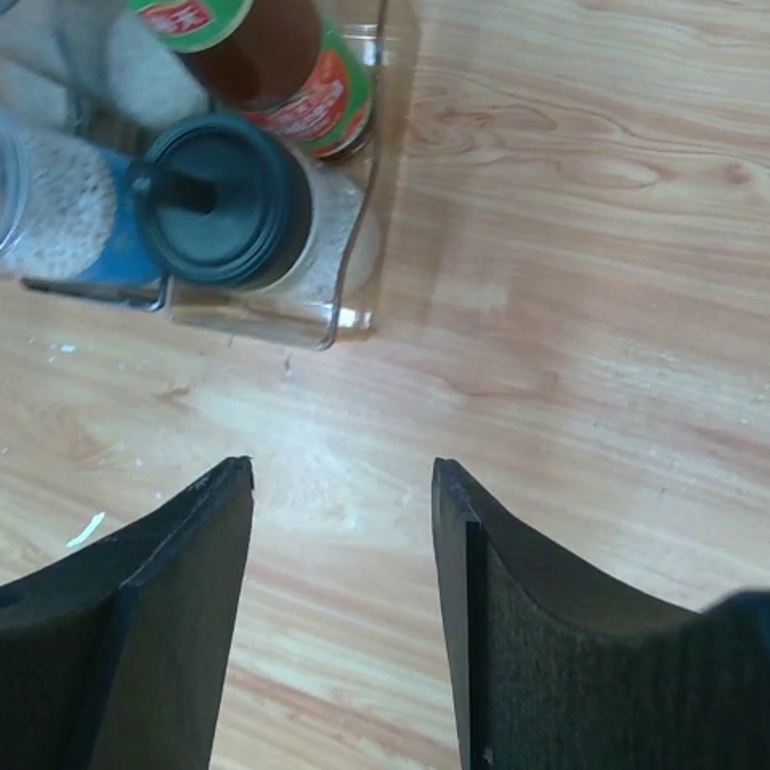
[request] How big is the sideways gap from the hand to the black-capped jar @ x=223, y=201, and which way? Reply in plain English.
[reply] 1.7 in to the left to line up with the black-capped jar @ x=223, y=201.
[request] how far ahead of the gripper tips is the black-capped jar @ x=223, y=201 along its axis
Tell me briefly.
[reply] Close to 4.8 in.
